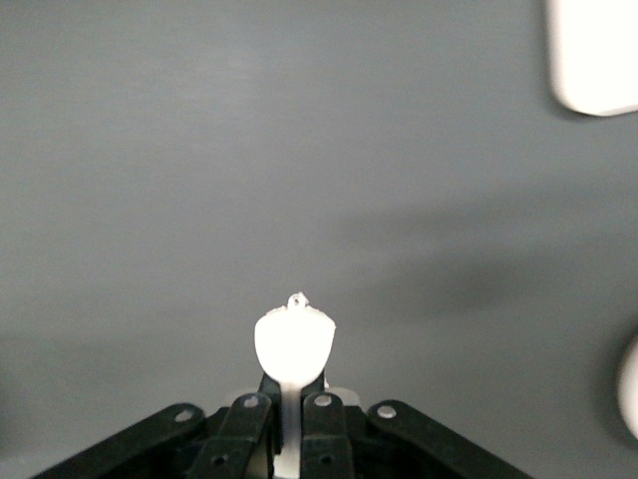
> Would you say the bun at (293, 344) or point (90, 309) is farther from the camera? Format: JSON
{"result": "point (90, 309)"}
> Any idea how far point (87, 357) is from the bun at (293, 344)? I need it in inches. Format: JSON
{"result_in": 15.8}
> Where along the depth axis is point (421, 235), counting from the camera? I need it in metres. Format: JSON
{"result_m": 0.390}
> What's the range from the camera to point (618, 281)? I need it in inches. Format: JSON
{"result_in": 15.6}
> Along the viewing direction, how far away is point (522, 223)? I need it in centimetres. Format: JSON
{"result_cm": 38.5}
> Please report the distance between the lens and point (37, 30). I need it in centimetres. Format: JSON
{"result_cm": 35.3}
